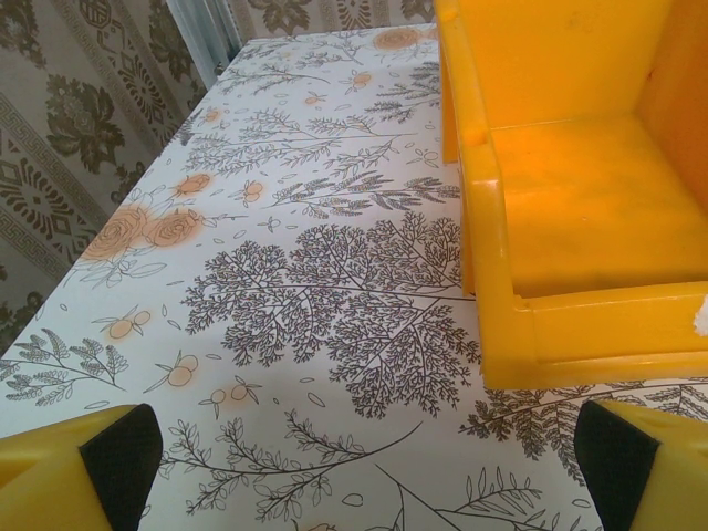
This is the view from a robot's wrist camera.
jaw tips to the yellow bin at (576, 99) forward along the approach axis = 0.186 m
left or right from the gripper to the yellow bin at (576, 99) = right
vertical error from the gripper's centerline to the yellow bin at (576, 99), wrist view = 0.052 m up
